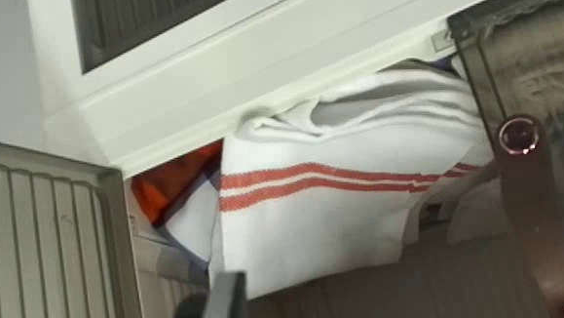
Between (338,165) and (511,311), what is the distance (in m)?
0.208

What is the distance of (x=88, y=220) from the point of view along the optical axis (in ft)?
1.199

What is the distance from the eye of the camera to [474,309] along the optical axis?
1.744 feet

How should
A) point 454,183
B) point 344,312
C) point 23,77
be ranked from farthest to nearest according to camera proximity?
point 23,77
point 344,312
point 454,183

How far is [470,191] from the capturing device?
491mm

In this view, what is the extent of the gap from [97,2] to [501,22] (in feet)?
0.698

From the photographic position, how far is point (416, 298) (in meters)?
0.556

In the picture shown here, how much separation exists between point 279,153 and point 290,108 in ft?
0.120

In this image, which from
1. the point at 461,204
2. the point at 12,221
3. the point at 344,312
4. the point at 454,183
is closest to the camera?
the point at 12,221

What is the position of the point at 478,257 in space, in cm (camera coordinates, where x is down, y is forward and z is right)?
(7.6, 54.5, 15.3)

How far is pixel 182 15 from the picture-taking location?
367 millimetres

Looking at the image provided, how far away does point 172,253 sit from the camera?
46.1 centimetres

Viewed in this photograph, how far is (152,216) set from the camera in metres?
0.442

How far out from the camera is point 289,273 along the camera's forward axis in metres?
0.459

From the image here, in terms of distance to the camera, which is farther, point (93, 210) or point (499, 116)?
point (93, 210)

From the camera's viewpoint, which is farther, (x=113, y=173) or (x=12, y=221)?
(x=113, y=173)

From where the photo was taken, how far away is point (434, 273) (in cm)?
55.6

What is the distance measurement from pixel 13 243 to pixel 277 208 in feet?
0.507

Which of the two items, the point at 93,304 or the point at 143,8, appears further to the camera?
the point at 143,8

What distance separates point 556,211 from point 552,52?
0.230ft

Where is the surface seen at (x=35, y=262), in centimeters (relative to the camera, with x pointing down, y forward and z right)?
(4.8, 33.0, -11.3)

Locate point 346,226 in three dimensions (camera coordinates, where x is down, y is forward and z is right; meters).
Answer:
(0.045, 0.466, 0.042)
